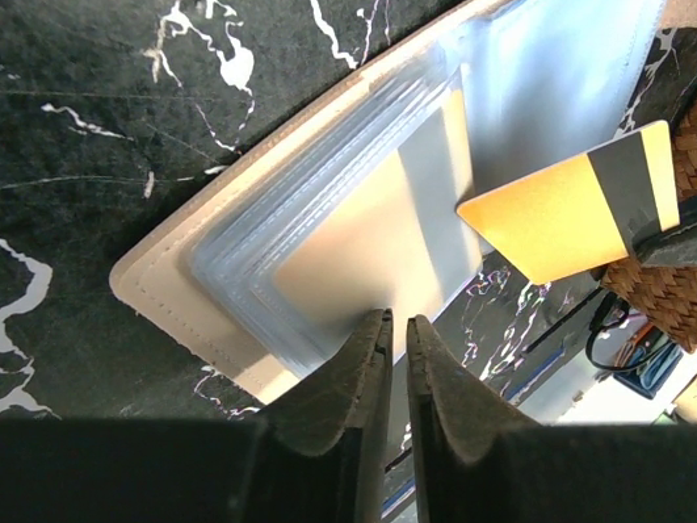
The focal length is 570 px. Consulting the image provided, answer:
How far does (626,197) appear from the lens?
6.12 inches

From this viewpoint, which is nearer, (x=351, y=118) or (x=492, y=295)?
(x=351, y=118)

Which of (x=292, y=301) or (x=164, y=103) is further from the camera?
(x=292, y=301)

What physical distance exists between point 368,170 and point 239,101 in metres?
0.030

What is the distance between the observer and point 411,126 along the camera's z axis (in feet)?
0.378

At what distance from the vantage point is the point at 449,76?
0.377ft

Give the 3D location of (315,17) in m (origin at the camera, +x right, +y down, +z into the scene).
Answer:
(-0.005, -0.040, 0.093)

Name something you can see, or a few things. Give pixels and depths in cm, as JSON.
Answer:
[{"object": "card holder", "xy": [318, 222], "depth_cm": 11.3}, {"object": "gold card", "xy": [554, 212], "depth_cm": 15.8}]

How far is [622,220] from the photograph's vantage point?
0.551ft

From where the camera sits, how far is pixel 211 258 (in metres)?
0.102

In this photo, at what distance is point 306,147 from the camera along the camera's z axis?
0.351 ft

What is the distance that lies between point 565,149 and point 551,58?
0.046 m

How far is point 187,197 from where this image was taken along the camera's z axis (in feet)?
0.333

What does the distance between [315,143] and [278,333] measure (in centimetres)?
4.3

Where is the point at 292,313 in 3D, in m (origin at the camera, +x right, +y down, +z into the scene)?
(-0.012, 0.011, 0.125)

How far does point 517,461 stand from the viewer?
3.3 cm

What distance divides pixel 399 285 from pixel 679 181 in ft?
0.717

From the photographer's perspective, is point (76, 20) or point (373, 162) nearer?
point (76, 20)
